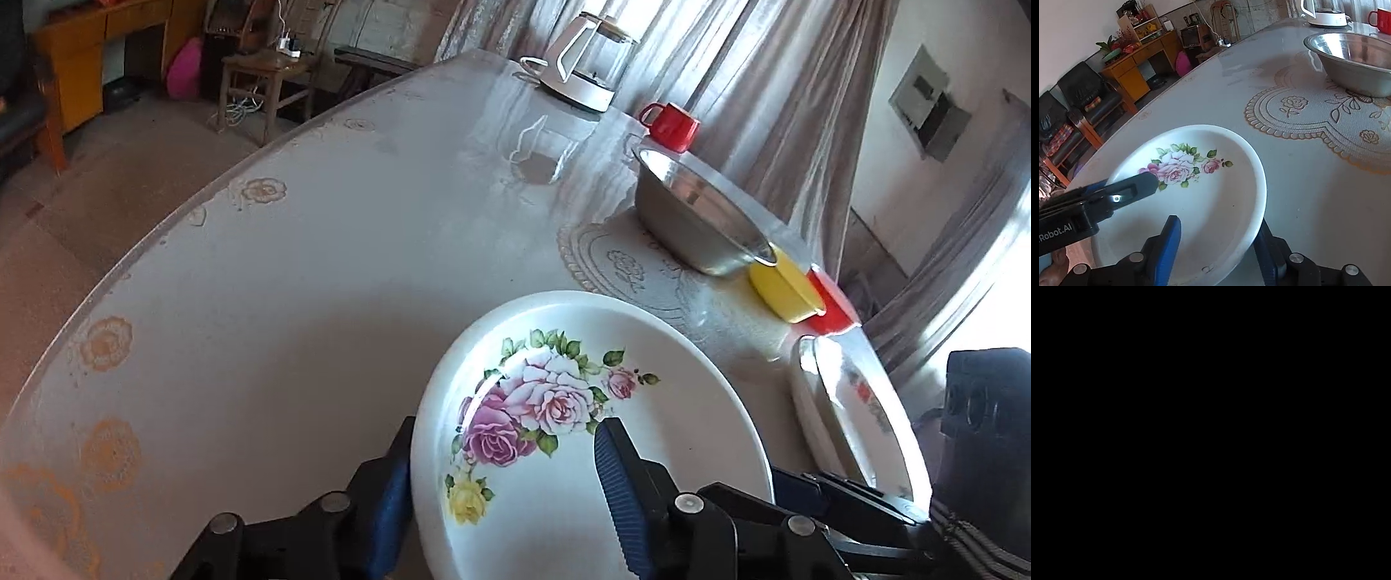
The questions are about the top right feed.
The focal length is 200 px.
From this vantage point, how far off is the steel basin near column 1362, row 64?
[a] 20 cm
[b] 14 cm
[b]
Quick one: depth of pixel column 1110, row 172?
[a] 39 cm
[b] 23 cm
[b]
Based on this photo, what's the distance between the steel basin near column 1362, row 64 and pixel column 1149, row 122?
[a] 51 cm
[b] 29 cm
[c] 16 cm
[b]
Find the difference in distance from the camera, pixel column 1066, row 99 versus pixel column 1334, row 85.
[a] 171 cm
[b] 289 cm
[a]
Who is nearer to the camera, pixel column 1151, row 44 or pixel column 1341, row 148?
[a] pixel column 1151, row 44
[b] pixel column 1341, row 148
[b]
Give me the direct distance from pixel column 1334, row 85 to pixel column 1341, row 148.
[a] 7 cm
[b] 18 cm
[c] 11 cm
[c]
